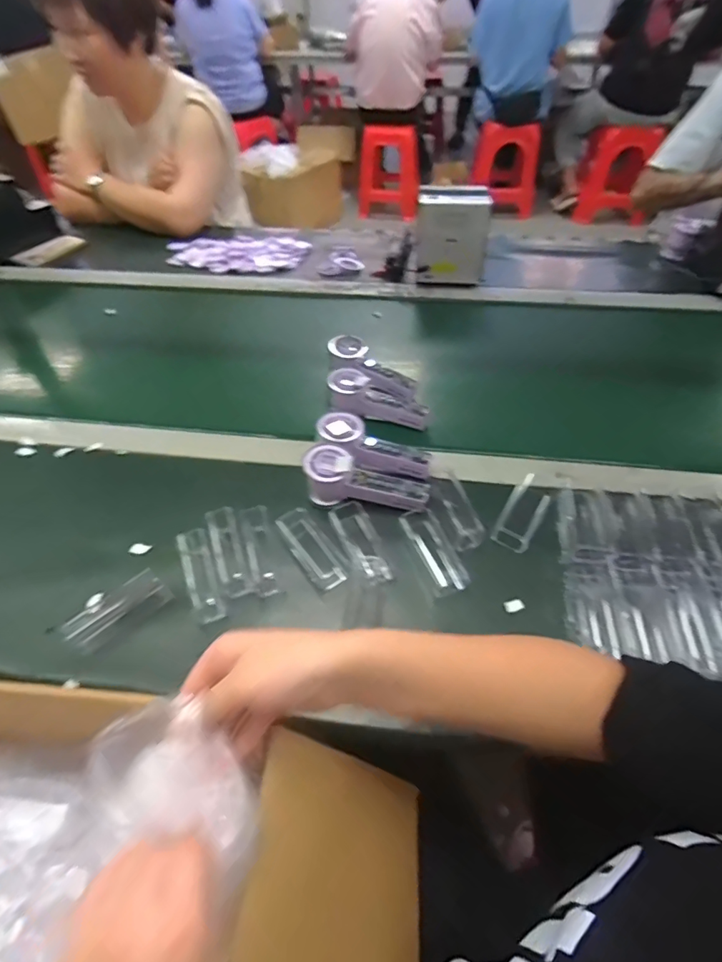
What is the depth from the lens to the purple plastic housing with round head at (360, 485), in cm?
57.4
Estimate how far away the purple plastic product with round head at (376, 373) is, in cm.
73.2
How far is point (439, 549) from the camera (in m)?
0.525
